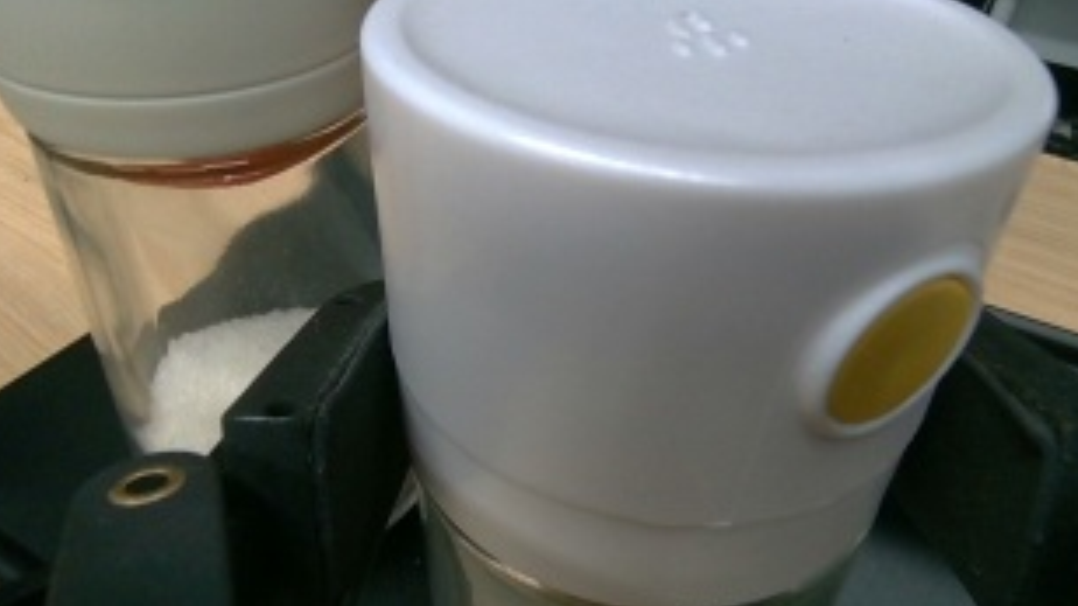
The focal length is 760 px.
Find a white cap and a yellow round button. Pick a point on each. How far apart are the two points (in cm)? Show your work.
White cap: at (729, 218), depth ≈ 4.0 cm
Yellow round button: at (901, 355), depth ≈ 4.8 cm
Difference across the image ≈ 1.5 cm
Depth difference = 4.8 − 4.0 = 0.8 cm
Total distance = √(difference across the image² + depth difference²) = √(1.5² + 0.8²) = 1.7 cm
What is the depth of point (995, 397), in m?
0.071
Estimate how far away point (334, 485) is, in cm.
6.9
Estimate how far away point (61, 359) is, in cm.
20.5
